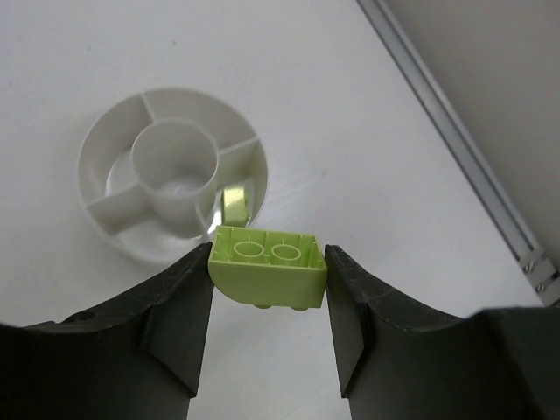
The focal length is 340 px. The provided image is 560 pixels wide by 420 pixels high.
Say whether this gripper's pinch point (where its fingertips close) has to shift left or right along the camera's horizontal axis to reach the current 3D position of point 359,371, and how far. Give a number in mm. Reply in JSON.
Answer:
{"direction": "right", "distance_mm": 25}

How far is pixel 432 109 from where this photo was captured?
47.1 centimetres

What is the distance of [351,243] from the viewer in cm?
39.1

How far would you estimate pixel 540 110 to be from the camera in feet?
1.355

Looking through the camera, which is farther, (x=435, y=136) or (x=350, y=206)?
(x=435, y=136)

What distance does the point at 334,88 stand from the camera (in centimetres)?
43.4

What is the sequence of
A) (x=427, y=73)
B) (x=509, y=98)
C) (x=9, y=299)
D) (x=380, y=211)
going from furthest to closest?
(x=427, y=73)
(x=509, y=98)
(x=380, y=211)
(x=9, y=299)

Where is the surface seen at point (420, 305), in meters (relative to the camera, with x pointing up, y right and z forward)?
(-0.022, 0.033, 0.081)

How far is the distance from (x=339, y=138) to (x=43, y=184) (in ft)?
1.061

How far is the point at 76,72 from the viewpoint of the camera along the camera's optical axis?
0.366 meters

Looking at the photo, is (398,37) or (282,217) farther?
(398,37)

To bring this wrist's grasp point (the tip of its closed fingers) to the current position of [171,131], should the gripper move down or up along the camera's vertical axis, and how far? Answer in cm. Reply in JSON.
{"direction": "up", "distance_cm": 8.0}

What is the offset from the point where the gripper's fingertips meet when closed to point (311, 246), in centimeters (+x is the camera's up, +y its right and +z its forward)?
(0.2, 1.9, 0.6)

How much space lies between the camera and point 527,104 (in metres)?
0.423

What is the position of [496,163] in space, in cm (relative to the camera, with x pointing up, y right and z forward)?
(7.4, 30.6, 48.4)

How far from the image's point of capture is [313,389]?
0.346m

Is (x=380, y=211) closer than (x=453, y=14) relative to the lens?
Yes

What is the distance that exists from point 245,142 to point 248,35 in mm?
197

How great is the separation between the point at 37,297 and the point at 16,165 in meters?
0.131

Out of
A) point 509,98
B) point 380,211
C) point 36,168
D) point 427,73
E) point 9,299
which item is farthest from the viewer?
point 427,73

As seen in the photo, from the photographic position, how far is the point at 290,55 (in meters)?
0.431

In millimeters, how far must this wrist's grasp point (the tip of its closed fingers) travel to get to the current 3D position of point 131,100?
203

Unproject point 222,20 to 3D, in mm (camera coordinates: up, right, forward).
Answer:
(241, -74, 420)

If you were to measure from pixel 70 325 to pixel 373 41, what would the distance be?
503mm

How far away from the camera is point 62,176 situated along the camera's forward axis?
1.112 feet

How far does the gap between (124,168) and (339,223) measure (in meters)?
0.235

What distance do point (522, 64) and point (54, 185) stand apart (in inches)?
21.32
